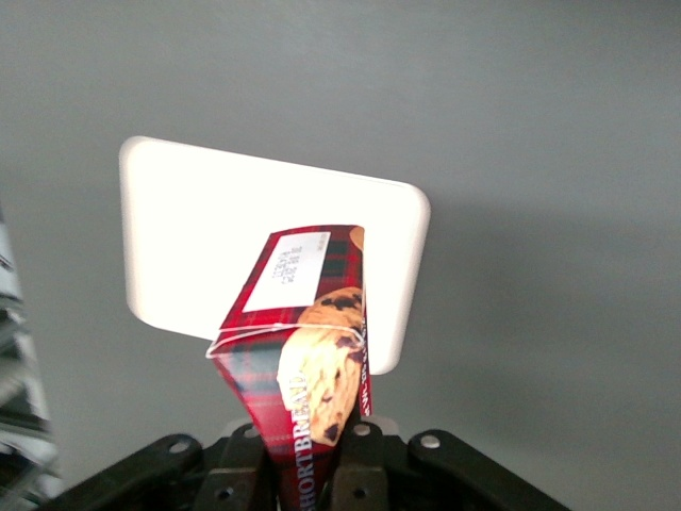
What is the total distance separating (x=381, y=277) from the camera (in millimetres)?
423

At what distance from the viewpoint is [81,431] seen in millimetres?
579

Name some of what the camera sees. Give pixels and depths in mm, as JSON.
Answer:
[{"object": "red cookie box", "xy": [310, 383], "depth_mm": 99}]

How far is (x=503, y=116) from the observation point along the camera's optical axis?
0.351 m

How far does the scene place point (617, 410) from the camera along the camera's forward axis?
42.9 cm

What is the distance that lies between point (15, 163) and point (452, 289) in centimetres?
49.7

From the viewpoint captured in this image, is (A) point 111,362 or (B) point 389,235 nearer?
(B) point 389,235

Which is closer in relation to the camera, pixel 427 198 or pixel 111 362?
pixel 427 198

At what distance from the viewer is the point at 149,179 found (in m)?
0.435

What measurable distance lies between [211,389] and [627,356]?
1.512 feet

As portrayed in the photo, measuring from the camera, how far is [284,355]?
0.314 feet

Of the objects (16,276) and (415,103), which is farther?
(16,276)

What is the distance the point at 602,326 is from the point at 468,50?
0.286 metres

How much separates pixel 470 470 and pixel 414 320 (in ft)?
1.108

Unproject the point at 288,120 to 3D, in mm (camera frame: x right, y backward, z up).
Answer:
(-52, -389, 132)

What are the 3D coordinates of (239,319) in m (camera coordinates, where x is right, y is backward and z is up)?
(-0.026, -0.105, -0.015)

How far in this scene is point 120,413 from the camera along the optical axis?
1.815 feet

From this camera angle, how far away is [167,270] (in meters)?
0.468
